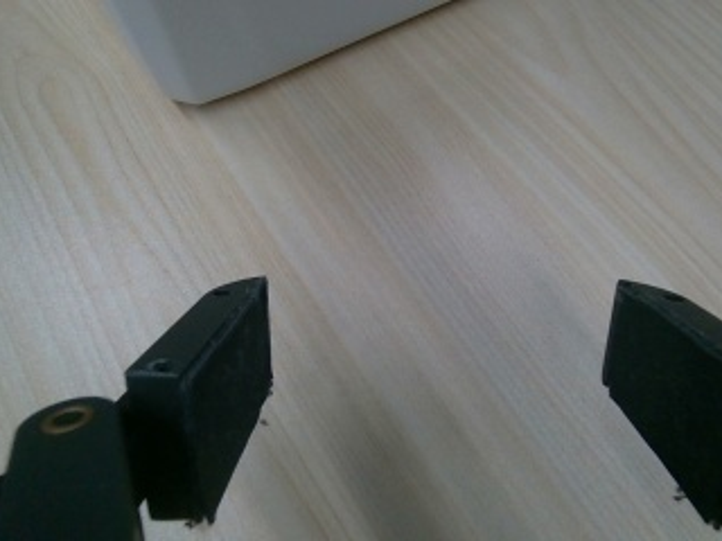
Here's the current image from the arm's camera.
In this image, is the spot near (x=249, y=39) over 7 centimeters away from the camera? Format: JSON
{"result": true}
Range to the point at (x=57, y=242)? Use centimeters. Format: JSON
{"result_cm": 15.6}
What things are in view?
A smooth grey object at the top, two black gripper fingers and a wood-grain surface are in view.
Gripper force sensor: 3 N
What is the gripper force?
3 N
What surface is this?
It is a pale surface with a wood-grain pattern.
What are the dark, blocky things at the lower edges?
They are most likely the gripper's own fingers.
